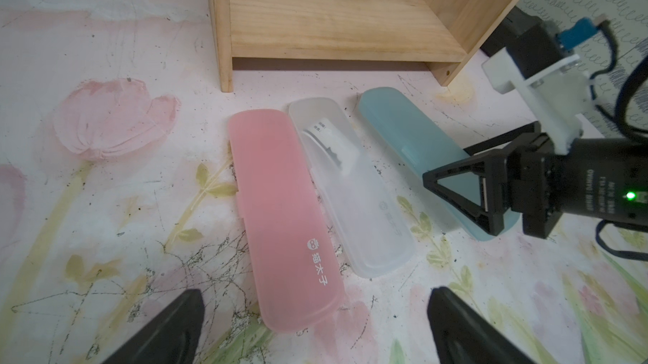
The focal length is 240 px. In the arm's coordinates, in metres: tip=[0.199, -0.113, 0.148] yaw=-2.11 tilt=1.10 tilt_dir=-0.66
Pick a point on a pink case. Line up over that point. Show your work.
Pink case: at (300, 288)
Where the gripper would land: (283, 324)
Offset right in the image ≈ 0.012 m
Offset up in the image ≈ 0.025 m
Image right, in the arm's axes = (cos(yaw), sin(yaw)) = (cos(-2.11), sin(-2.11)) = (-0.513, -0.858)
Image up, in the arm's axes = (-sin(yaw), cos(yaw)) = (0.858, -0.513)
Move = offset right · image right + offset up · image up = 0.012 · (-0.513, -0.858) + 0.025 · (0.858, -0.513) = (0.015, -0.023) m
Target = tip + move = (0.199, -0.113) + (0.015, -0.023) = (0.214, -0.136) m
Distance to move = √(0.015² + (-0.023)²) = 0.027 m
Lined up before the move (within 0.02 m)? 0.027 ≥ 0.02, so no
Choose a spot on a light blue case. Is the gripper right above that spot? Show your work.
Light blue case: at (412, 134)
Where the gripper would land: (283, 324)
Offset right in the image ≈ 0.139 m
Offset up in the image ≈ 0.184 m
Image right, in the arm's axes = (cos(yaw), sin(yaw)) = (cos(-2.11), sin(-2.11)) = (-0.513, -0.858)
Image up, in the arm's axes = (-sin(yaw), cos(yaw)) = (0.858, -0.513)
Move = offset right · image right + offset up · image up = 0.139 · (-0.513, -0.858) + 0.184 · (0.858, -0.513) = (0.087, -0.214) m
Target = tip + move = (0.199, -0.113) + (0.087, -0.214) = (0.286, -0.327) m
Distance to move = √(0.087² + (-0.214)²) = 0.231 m
Lined up (within 0.02 m)? 0.231 ≥ 0.02, so no
